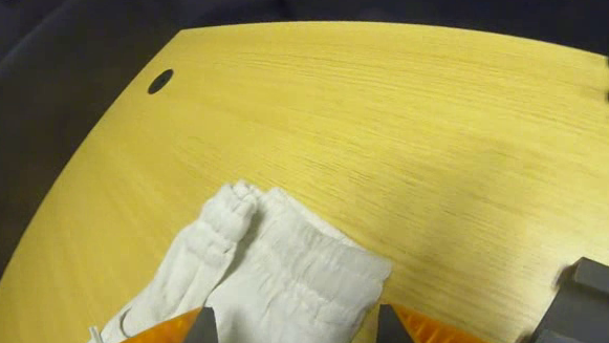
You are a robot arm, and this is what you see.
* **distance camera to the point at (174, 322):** 12 cm
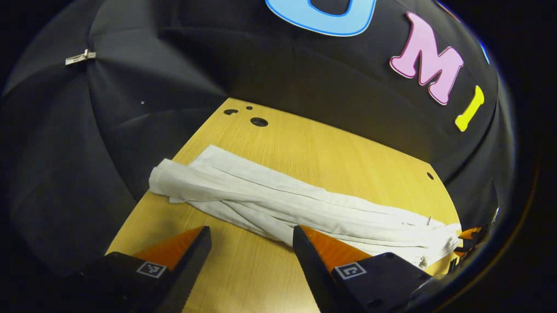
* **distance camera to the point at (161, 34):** 36 cm
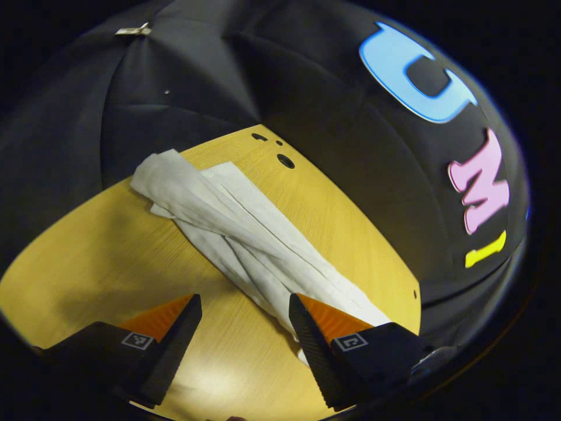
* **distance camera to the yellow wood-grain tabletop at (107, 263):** 10 cm
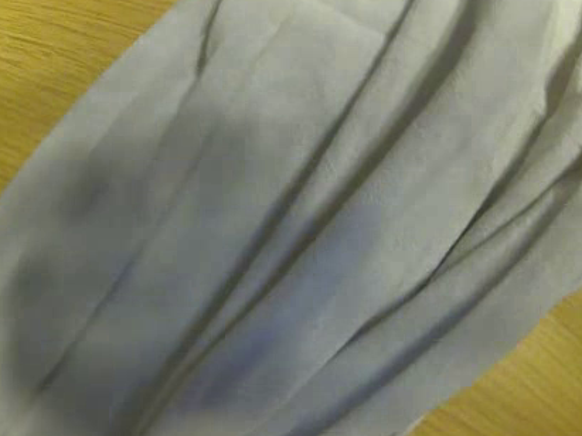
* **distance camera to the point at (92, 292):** 13 cm
